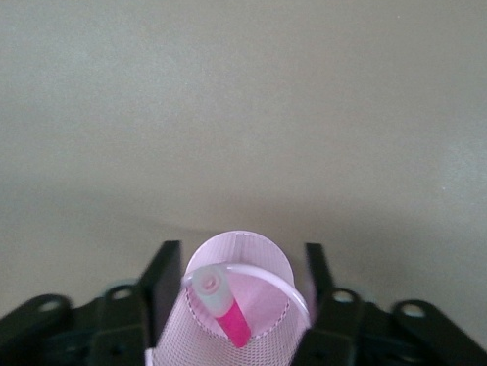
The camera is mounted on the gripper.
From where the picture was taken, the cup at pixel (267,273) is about 188 millimeters away.
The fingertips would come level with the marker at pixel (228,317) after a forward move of 38 millimeters.
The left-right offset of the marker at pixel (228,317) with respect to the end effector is 10 millimeters left.
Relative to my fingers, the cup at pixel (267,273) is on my right.
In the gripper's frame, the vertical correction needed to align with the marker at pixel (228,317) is 41 millimeters down.
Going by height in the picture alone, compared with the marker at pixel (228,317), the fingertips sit higher.
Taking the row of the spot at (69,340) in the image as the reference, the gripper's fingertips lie above it.
